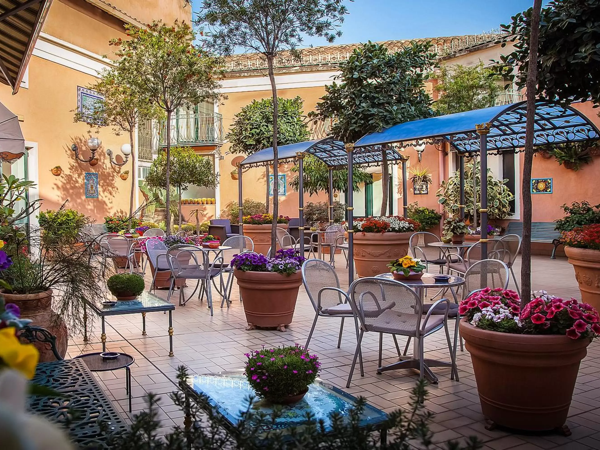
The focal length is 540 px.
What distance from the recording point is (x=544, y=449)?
2.94 meters

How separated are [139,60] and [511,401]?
28.5 ft

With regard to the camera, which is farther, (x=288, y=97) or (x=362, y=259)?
(x=288, y=97)

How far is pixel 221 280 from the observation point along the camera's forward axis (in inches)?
297

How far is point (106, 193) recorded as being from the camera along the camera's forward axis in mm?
14453

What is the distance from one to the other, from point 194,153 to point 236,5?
10346mm

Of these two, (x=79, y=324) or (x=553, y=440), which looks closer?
(x=553, y=440)

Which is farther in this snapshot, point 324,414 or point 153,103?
point 153,103

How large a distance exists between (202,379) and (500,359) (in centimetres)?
172

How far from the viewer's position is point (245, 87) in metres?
19.1

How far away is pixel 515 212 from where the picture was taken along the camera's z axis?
1433 centimetres

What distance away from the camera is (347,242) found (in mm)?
9949

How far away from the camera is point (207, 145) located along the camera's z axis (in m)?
18.6

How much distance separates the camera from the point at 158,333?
18.5 ft

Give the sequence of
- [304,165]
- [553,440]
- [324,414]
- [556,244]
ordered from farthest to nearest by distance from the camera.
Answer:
[304,165], [556,244], [553,440], [324,414]

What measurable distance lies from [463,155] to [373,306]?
750 centimetres

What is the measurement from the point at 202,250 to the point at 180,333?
1.51 meters

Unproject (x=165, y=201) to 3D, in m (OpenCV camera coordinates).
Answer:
(-4.23, -0.75, 16.89)

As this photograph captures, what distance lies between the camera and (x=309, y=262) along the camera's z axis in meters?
4.74

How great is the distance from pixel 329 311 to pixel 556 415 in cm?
191

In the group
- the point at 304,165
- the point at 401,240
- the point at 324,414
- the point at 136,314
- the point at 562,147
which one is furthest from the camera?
the point at 304,165

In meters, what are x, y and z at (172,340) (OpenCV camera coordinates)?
(-1.15, 1.04, 4.85)

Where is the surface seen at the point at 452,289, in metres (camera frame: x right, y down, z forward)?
(1.28, 0.54, 4.55)
